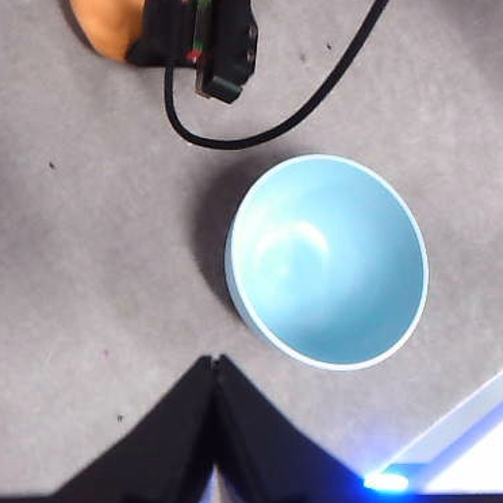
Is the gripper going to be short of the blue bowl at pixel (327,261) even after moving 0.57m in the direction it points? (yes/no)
No
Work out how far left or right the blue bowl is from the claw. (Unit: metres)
0.071m right
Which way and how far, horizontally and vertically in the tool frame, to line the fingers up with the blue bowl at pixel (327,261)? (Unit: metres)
0.071m right; 0.070m down
